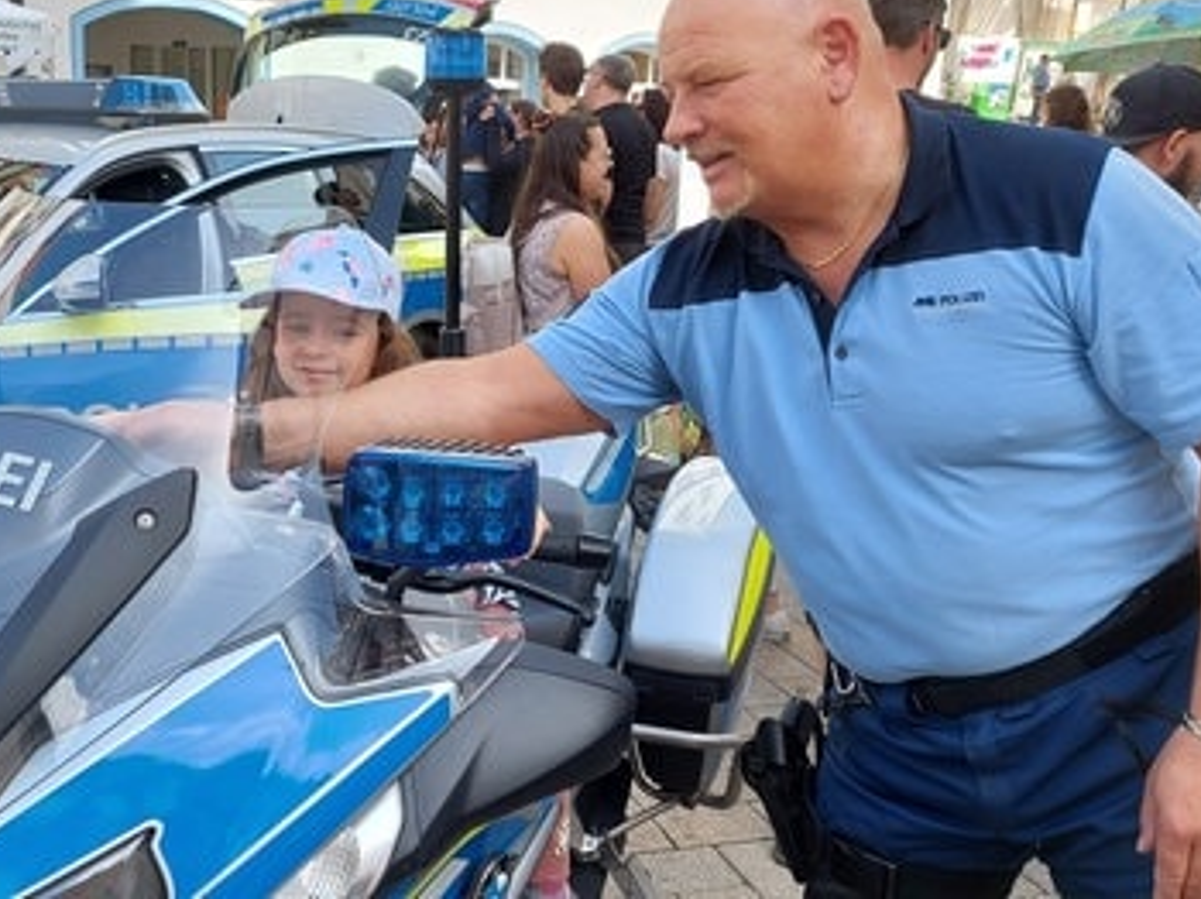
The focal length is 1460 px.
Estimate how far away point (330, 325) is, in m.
2.271
